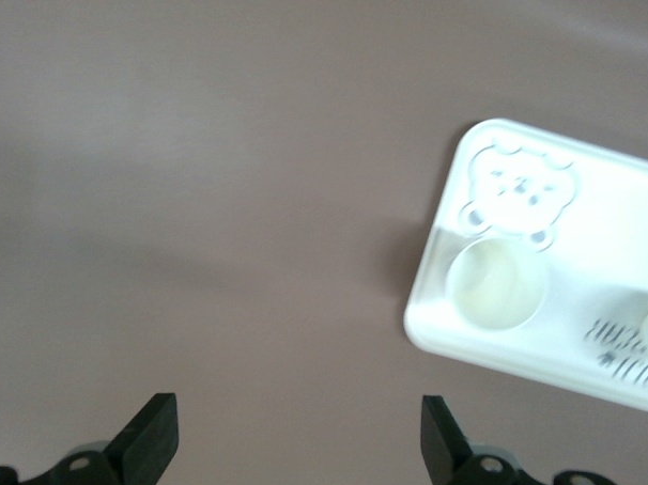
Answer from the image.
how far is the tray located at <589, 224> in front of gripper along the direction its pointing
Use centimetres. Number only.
22.7
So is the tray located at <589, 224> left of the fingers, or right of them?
right
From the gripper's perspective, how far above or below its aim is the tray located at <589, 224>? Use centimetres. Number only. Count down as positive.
-7.6
